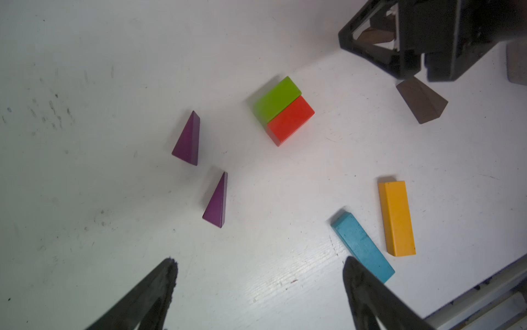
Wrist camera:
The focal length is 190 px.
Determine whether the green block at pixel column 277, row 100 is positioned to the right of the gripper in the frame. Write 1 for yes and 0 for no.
1

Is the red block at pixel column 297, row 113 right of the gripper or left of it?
Right, that's it.

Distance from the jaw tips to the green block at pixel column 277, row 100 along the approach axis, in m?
Approximately 0.185 m.

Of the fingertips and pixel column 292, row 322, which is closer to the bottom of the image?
Pixel column 292, row 322 is closer to the bottom edge than the fingertips.

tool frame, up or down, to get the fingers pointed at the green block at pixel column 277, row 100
The gripper should go up.

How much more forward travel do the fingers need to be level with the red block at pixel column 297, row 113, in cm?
Approximately 17.7 cm.

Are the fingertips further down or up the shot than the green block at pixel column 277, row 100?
The fingertips are further down in the shot.

